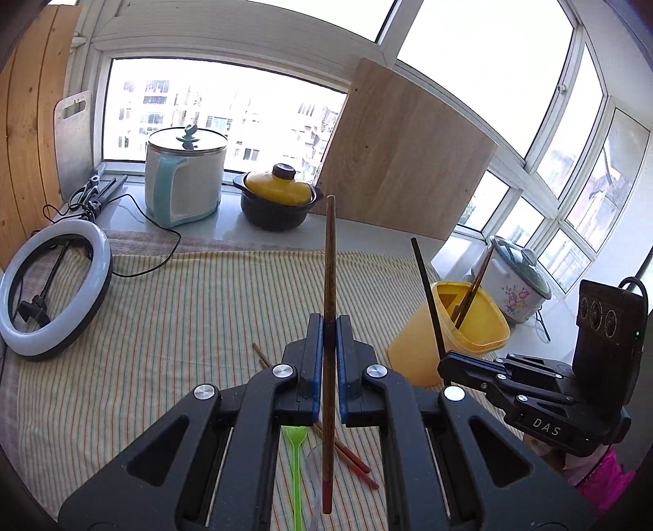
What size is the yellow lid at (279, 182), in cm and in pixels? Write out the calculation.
True size ~ 14.0 cm
Edges: (249, 172), (312, 193)
Size in pixels = sqrt((312 - 249)**2 + (193 - 172)**2) = 66 px
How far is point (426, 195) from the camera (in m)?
0.704
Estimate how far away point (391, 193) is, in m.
0.666
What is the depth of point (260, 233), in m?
0.496
